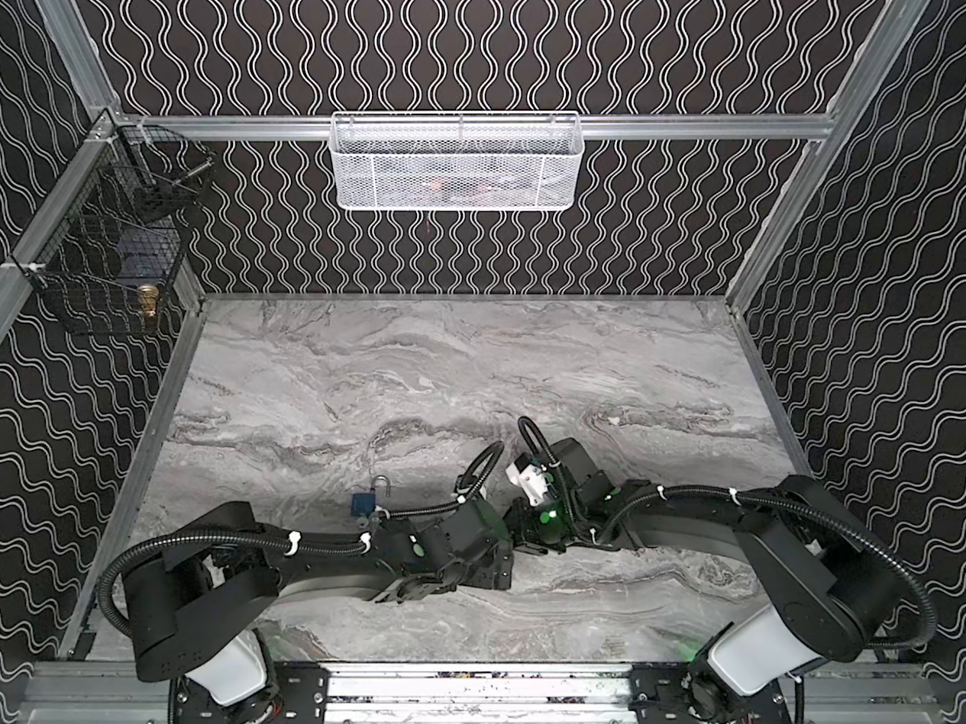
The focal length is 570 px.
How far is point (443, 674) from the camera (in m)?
0.787
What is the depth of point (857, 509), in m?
0.904
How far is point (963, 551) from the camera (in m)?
0.709
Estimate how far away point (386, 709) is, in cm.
75.5
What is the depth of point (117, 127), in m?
0.918
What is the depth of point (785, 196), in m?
1.050
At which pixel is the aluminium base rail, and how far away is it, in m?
(360, 703), 0.768 m
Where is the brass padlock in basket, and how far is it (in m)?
(148, 293), 0.826 m
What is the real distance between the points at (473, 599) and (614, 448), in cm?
36.0
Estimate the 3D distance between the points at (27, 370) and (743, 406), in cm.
115.1
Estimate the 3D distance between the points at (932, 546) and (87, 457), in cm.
122.1
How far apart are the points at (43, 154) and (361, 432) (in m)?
0.628
